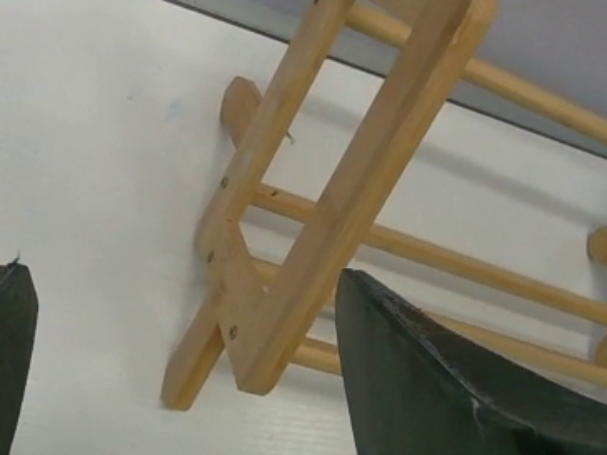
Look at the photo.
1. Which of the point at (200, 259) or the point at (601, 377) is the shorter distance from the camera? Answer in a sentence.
Checking the point at (200, 259) against the point at (601, 377), the one with less depth is the point at (200, 259).
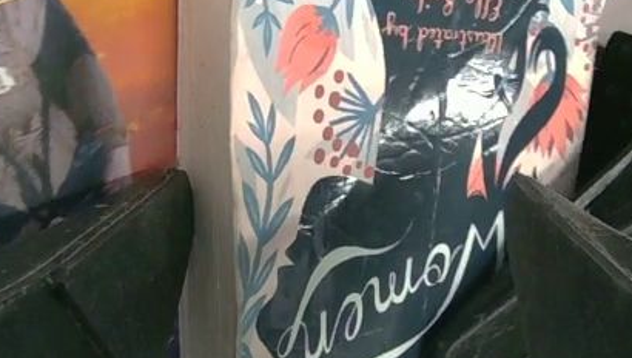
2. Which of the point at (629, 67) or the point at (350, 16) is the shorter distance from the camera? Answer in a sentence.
Checking the point at (629, 67) against the point at (350, 16), the one with less depth is the point at (350, 16).
